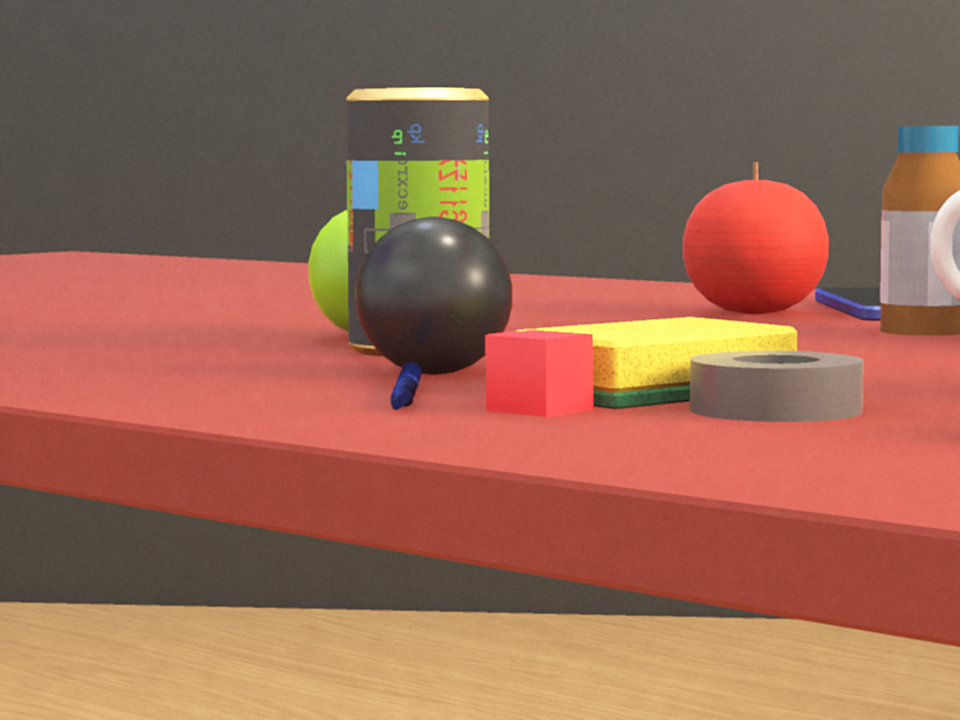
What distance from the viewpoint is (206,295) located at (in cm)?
137.3

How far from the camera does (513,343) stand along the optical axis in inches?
30.73

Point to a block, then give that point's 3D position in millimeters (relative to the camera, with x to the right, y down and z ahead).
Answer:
(539, 372), at (21, 4, 774)

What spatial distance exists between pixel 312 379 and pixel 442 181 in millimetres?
128

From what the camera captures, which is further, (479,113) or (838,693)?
(838,693)

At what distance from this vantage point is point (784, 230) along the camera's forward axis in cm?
117.5

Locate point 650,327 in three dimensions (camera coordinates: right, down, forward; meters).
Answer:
(0.067, -0.013, 0.850)

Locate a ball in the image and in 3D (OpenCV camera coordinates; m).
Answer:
(433, 294), at (-0.019, -0.027, 0.876)

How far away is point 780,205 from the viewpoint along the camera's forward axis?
1.18 meters

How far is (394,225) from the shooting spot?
0.97m

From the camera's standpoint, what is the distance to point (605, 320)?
1.18 meters

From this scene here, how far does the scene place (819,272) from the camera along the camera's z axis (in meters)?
1.20

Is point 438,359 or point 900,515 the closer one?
point 900,515

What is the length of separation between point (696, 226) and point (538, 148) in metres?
2.54

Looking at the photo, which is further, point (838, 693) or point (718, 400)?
point (838, 693)

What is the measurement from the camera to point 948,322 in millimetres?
1080

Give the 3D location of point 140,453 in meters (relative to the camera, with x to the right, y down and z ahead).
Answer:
(-0.120, 0.033, 0.758)

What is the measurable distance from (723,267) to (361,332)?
27.1cm

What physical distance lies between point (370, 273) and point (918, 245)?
1.063ft
